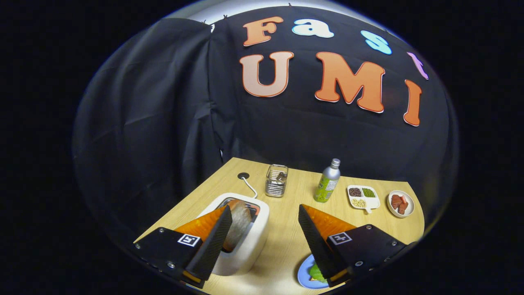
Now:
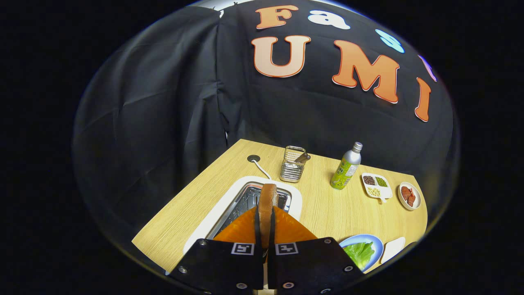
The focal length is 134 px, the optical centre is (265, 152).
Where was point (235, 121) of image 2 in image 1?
[229, 140]
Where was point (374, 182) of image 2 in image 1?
[360, 194]
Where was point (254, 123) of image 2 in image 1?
[246, 141]
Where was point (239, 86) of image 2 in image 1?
[231, 106]
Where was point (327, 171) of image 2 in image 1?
[312, 185]
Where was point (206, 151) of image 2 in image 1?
[203, 168]
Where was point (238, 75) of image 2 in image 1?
[229, 95]
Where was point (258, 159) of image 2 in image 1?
[247, 176]
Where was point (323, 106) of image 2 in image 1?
[308, 123]
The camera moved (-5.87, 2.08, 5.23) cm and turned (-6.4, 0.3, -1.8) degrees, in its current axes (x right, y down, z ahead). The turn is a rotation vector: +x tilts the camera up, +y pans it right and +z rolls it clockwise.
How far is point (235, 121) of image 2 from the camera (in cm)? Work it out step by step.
Same point in image 1: (229, 140)
Lens distortion: too large to triangulate
Depth ≈ 89.2 cm
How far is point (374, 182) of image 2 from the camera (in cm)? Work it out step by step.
Same point in image 1: (360, 194)
Lens distortion: too large to triangulate
Depth ≈ 41.8 cm
